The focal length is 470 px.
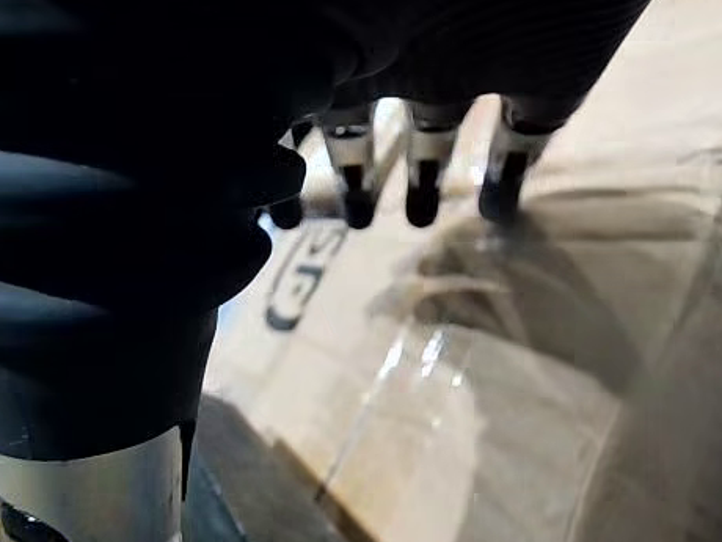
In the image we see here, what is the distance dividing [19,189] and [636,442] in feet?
0.373

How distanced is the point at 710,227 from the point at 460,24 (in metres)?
0.079

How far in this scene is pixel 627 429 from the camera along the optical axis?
10.0 cm

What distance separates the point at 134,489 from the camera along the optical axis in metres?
0.069

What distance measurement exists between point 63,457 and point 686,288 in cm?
12.2

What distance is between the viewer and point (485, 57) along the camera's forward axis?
0.078m

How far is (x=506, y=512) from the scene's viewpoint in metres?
0.105

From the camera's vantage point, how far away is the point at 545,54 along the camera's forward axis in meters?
0.079

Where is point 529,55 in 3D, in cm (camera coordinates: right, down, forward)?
(2.7, -3.5, 7.9)

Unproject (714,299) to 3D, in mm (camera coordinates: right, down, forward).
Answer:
(80, 6, 107)

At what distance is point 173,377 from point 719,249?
116 mm

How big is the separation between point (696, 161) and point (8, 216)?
13.5 centimetres

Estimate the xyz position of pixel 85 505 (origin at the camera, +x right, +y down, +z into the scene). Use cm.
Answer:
(-3.8, 3.3, 6.5)

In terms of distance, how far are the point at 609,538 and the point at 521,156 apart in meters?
0.086

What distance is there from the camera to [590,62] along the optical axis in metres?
0.083

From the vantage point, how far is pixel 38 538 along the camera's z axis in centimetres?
6.6

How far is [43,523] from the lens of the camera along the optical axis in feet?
0.213

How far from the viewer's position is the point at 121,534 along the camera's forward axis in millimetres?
72
